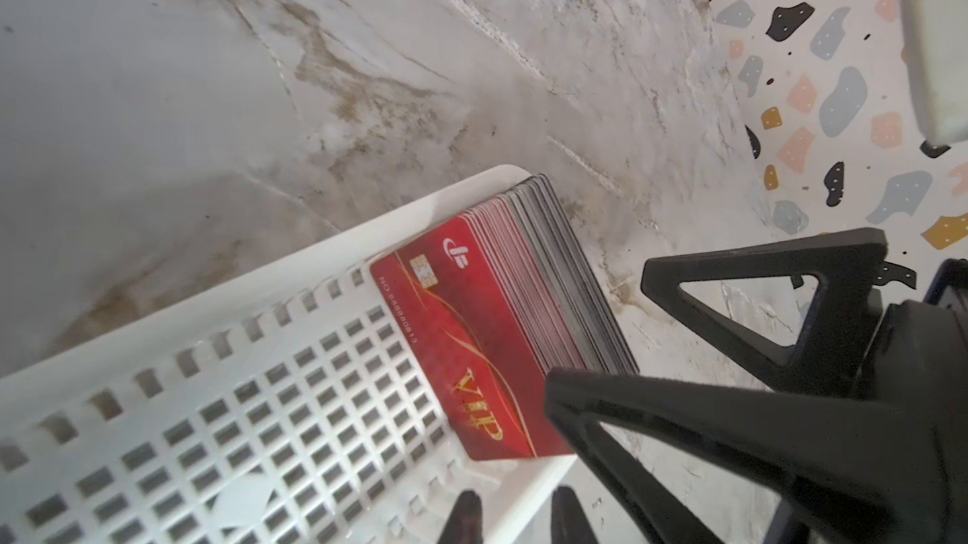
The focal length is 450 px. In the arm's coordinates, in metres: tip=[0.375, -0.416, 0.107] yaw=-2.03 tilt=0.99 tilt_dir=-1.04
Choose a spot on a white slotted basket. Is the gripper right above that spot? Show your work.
White slotted basket: at (59, 532)
Going straight down, the gripper lands at: (364, 474)
Offset right in the image ≈ -0.076 m
Offset up in the image ≈ -0.006 m
Image right, in the arm's axes = (cos(yaw), sin(yaw)) = (cos(-2.03), sin(-2.03)) = (-0.443, -0.896)
Image up, in the arm's axes = (-sin(yaw), cos(yaw)) = (0.896, -0.443)
Move = offset right × image right + offset up × image up = -0.076 × (-0.443, -0.896) + (-0.006) × (0.896, -0.443) = (0.028, 0.071) m
Goal = tip + move = (0.375, -0.416) + (0.028, 0.071) = (0.403, -0.345) m
Distance to move = √(0.028² + 0.071²) = 0.076 m
Lined up (within 0.02 m)? 0.076 ≥ 0.02, so no
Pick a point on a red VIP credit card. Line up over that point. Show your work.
Red VIP credit card: at (438, 281)
Going straight down, the gripper lands at: (364, 474)
Offset right in the image ≈ 0.007 m
Offset up in the image ≈ 0.059 m
Image right, in the arm's axes = (cos(yaw), sin(yaw)) = (cos(-2.03), sin(-2.03)) = (-0.443, -0.896)
Image up, in the arm's axes = (-sin(yaw), cos(yaw)) = (0.896, -0.443)
Move = offset right × image right + offset up × image up = 0.007 × (-0.443, -0.896) + 0.059 × (0.896, -0.443) = (0.050, -0.032) m
Goal = tip + move = (0.375, -0.416) + (0.050, -0.032) = (0.425, -0.448) m
Distance to move = √(0.050² + (-0.032)²) = 0.059 m
Lined up already (within 0.02 m)? 0.059 ≥ 0.02, so no
